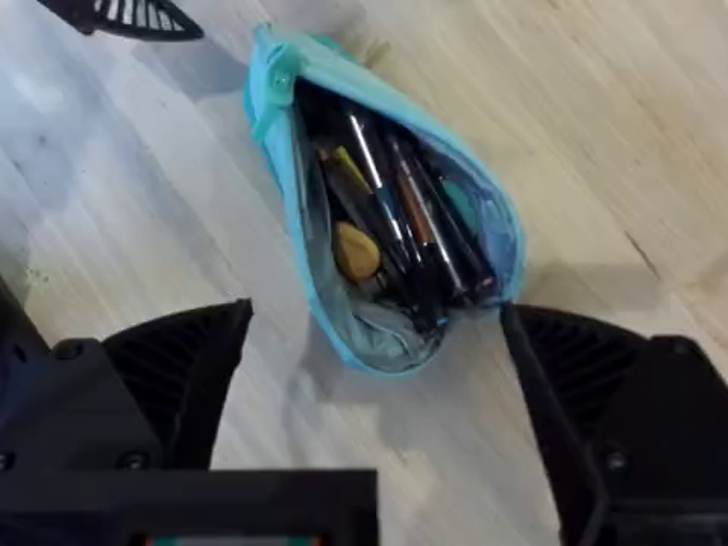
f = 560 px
How far is the bag at (332, 317) from where the picture was taken in cm? Digits only. 30.1
Which one is closer up, the surface at (217, 64) or the surface at (440, 190)? surface at (440, 190)
Estimate how far from the lens the surface at (313, 463) is. [cm] Digits only. 39.5
Need the closer of the surface at (713, 108) and the surface at (12, 272) to the camera. surface at (713, 108)
what is distance between the bag at (332, 317) and the surface at (12, 272)
[cm] Digits only. 27.8
In this picture, how far from the camera is the surface at (222, 78) in cm? Digits only. 39.9
How far does the camera sit from the surface at (276, 319) in cm? Digits only. 39.5
